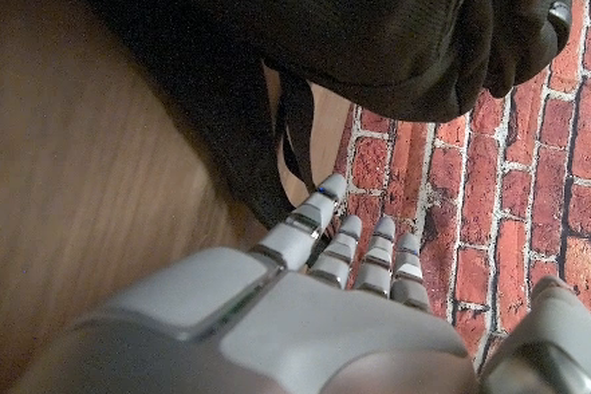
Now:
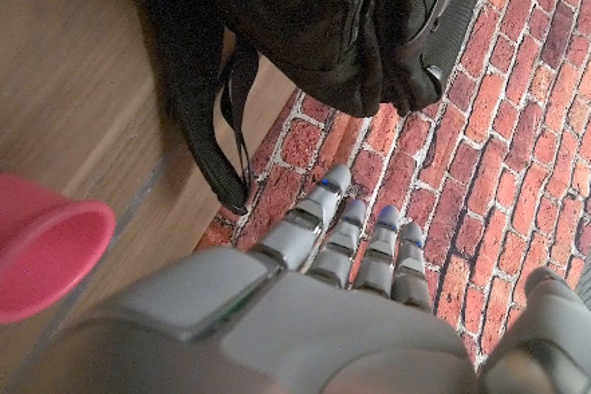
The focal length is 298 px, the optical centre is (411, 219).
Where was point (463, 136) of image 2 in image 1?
[547, 90]
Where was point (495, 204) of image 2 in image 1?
out of view
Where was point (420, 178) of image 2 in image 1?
[507, 159]
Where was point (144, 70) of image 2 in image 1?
[189, 160]
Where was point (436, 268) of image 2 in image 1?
[551, 259]
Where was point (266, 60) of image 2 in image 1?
[316, 88]
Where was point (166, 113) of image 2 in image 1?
[232, 195]
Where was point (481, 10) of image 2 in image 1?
out of view
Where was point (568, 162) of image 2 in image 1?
out of view
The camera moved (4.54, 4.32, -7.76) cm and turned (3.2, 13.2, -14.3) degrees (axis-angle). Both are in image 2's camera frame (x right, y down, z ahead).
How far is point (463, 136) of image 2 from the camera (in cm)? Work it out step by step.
Same point in image 1: (547, 90)
Lens distortion: small, but non-square pixels can throw off triangulation
Depth ≈ 70.9 cm
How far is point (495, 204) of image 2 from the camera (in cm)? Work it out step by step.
Same point in image 1: out of view, so can't triangulate
Depth ≈ 73.3 cm
